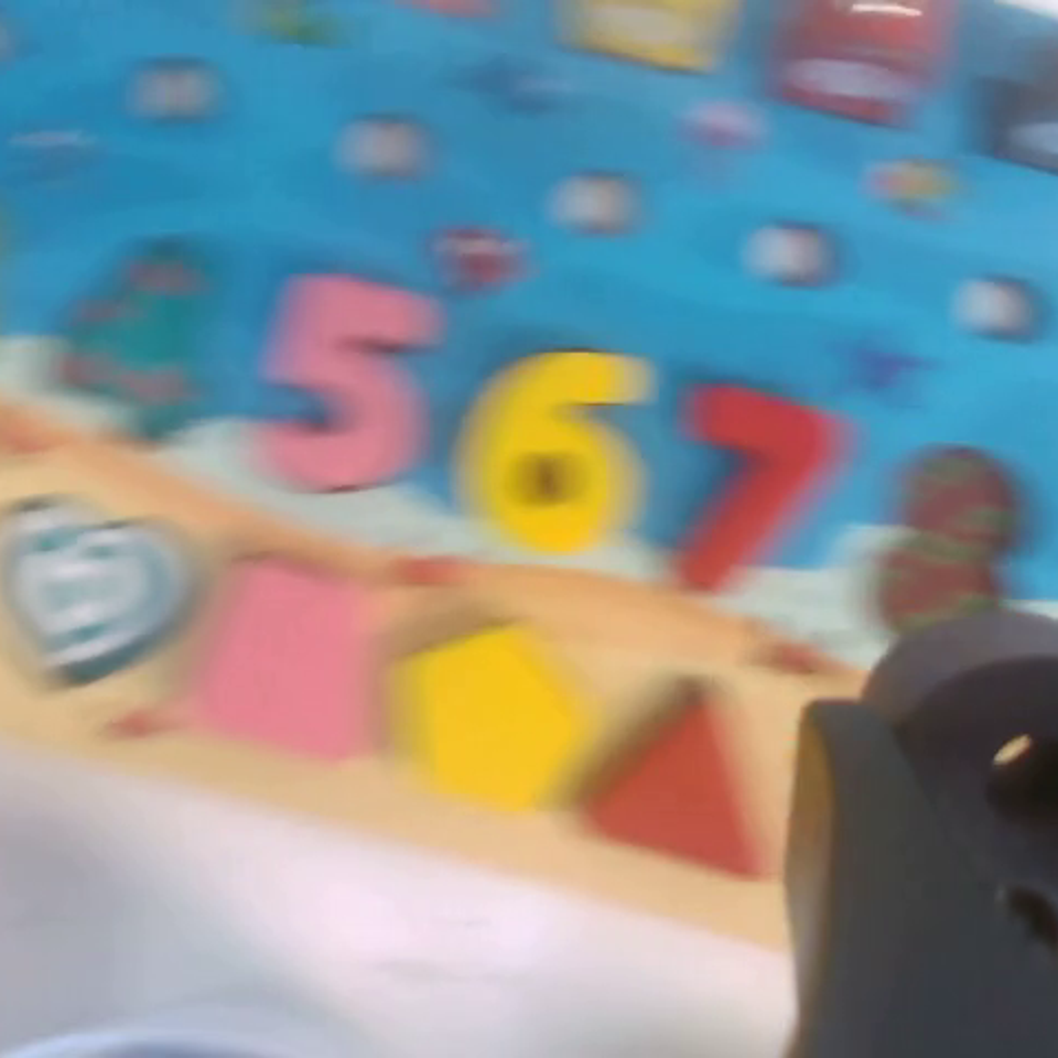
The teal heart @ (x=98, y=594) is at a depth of 26 cm.
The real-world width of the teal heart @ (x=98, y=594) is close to 4 cm.
